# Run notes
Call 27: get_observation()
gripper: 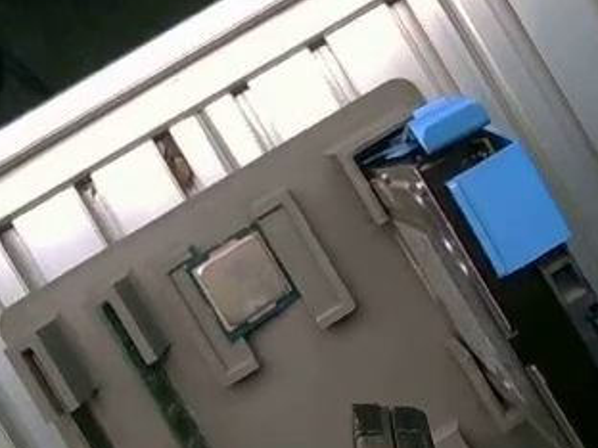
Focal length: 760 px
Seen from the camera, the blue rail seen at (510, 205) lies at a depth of 17.4 cm.
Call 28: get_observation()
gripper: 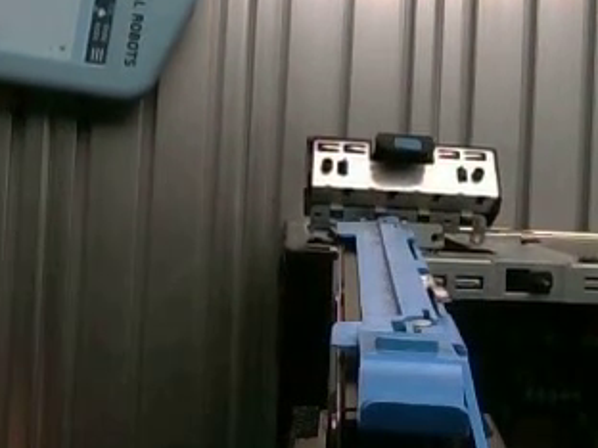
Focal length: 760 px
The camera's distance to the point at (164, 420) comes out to 48.5 cm.
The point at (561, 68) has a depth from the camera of 47.2 cm.
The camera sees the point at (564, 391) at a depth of 46.9 cm.
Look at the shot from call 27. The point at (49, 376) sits 31.1 cm from the camera.
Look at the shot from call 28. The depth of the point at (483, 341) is 46.7 cm.
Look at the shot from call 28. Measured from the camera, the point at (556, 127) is 47.4 cm away.
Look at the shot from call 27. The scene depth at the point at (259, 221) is 31.8 cm.
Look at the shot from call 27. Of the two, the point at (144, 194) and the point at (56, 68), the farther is the point at (56, 68).
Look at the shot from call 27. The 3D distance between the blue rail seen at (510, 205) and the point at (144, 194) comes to 20.0 cm.
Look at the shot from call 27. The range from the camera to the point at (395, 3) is 33.1 cm.
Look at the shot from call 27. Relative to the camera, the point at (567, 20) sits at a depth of 32.7 cm.
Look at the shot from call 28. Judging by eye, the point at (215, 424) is 48.5 cm from the camera.
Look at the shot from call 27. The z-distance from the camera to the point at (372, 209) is 28.9 cm.
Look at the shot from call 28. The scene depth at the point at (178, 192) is 47.5 cm.
